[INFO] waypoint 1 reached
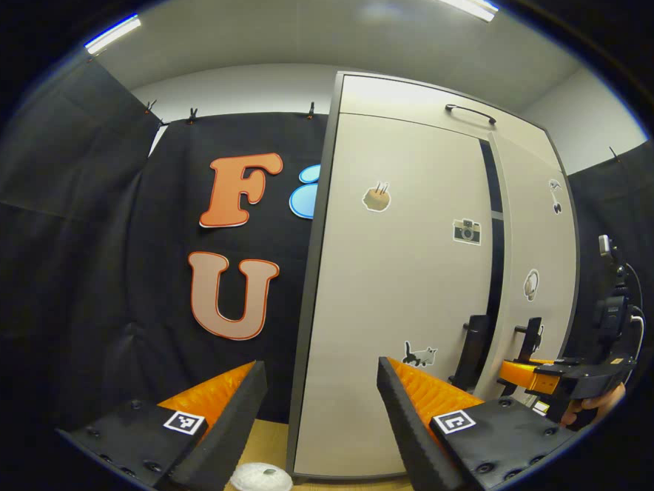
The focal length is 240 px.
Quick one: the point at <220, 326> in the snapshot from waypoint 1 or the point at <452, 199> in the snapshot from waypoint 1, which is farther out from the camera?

the point at <220, 326> in the snapshot from waypoint 1

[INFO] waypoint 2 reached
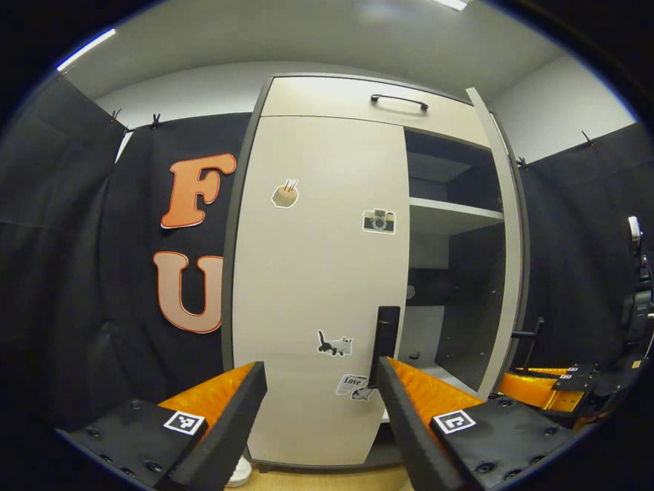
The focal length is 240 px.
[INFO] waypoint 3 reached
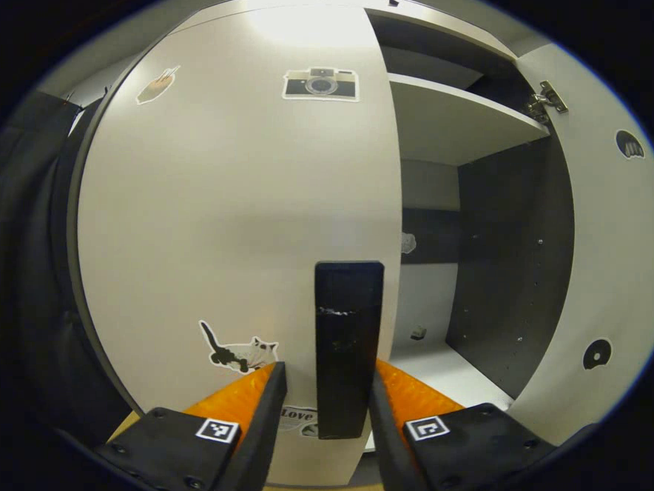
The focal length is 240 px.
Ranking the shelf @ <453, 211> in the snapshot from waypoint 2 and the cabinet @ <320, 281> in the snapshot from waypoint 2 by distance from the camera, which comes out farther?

the shelf

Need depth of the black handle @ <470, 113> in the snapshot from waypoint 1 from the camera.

35.1 cm

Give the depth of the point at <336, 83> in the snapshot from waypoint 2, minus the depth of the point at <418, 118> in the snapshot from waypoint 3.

14.6 cm

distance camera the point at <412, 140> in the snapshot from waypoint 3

31.5 cm

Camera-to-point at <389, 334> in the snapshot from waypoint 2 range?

28.7 cm

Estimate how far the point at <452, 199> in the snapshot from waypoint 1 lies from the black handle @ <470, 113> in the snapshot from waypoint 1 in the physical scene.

26.5 cm

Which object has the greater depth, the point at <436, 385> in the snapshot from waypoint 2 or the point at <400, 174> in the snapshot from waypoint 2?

the point at <400, 174> in the snapshot from waypoint 2

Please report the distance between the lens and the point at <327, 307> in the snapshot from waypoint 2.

32.1 cm

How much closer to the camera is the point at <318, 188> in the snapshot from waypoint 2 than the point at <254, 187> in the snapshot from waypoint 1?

41.3 cm

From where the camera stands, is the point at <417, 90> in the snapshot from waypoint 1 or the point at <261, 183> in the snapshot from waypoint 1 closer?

the point at <417, 90> in the snapshot from waypoint 1

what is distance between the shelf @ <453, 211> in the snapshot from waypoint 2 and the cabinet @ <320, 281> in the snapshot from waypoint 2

28.3 cm

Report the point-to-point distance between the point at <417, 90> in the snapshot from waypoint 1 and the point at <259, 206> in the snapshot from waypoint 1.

60.3 cm

